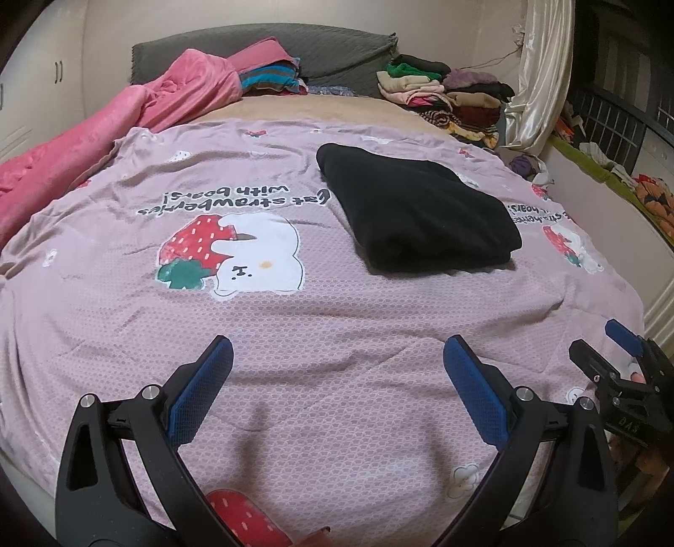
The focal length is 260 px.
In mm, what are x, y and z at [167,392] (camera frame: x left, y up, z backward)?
(54, -40, -63)

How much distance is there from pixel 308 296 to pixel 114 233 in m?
0.265

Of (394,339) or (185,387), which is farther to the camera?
(394,339)

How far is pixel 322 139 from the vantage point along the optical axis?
1.774ft

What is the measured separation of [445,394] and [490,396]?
4.25 inches

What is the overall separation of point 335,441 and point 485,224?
253 mm

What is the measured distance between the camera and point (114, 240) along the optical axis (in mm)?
225

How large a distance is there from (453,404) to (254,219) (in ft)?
0.876

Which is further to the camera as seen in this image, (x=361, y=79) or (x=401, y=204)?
(x=361, y=79)

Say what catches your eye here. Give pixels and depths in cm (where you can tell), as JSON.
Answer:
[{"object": "black garment", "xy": [417, 213], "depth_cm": 22.6}, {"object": "pink strawberry-print bedsheet", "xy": [295, 337], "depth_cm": 17.3}, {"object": "curtain", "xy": [535, 84]}, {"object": "pink blanket", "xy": [84, 135]}, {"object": "grey headboard", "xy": [337, 51], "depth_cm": 147.9}]

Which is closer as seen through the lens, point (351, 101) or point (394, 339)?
point (394, 339)

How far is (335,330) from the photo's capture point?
18.0 cm

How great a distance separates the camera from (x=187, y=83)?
0.836 meters

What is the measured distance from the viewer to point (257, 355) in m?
0.158

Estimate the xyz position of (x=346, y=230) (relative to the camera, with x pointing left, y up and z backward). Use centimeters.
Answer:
(-1.1, 4.1, -28.5)

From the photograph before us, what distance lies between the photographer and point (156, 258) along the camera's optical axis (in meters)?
0.218

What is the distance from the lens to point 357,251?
0.853ft

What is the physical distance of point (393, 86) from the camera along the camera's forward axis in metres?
1.480
